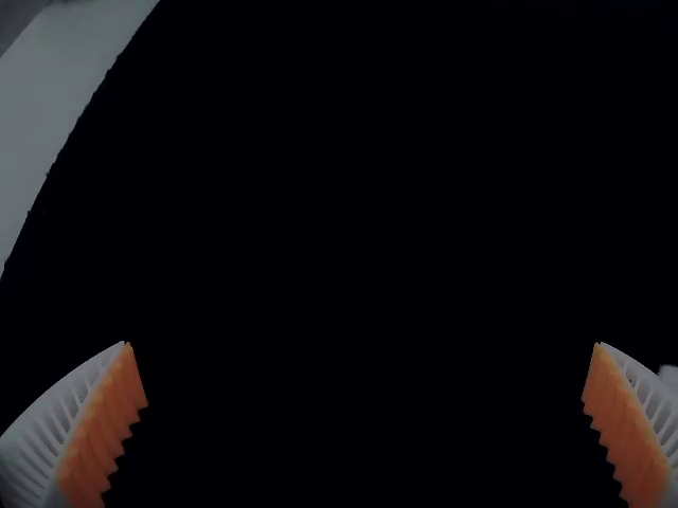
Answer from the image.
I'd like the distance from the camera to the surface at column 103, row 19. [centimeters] 47.0
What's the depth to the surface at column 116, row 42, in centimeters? 43.9
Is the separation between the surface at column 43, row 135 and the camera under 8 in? no
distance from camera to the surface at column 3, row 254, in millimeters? 305
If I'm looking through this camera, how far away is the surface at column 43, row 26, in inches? 18.8
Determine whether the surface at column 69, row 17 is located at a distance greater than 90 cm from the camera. no
